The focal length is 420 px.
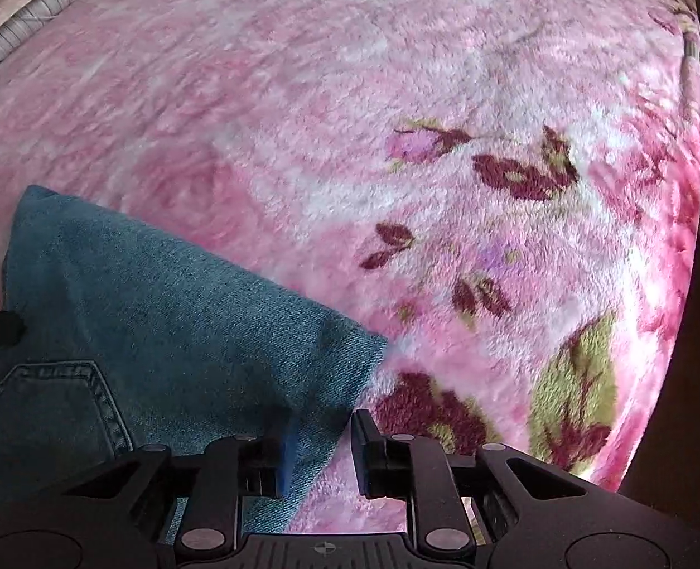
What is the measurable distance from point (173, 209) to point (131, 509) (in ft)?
0.71

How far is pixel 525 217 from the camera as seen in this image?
0.691 feet

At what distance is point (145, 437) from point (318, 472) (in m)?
0.08

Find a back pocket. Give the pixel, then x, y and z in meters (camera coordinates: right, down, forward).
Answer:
(35,412), at (-0.159, 0.062, 0.159)

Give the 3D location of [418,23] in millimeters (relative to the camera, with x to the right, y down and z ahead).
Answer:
(62, -232, 313)

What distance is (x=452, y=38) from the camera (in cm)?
29.6

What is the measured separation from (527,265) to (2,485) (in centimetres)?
29.7

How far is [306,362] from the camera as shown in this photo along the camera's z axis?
0.585 ft

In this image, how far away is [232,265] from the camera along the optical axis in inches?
8.09

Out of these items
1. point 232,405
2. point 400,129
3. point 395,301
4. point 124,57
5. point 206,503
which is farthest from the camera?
point 124,57

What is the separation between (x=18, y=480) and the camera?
14.2cm

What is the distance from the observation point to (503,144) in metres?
0.23

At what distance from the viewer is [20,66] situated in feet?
1.38

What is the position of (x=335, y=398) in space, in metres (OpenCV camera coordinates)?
(-0.006, 0.049, 0.176)

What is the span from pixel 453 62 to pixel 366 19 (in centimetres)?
10.6

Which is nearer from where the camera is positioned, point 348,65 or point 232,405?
point 232,405

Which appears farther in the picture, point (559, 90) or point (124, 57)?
point (124, 57)

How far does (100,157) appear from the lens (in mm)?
288
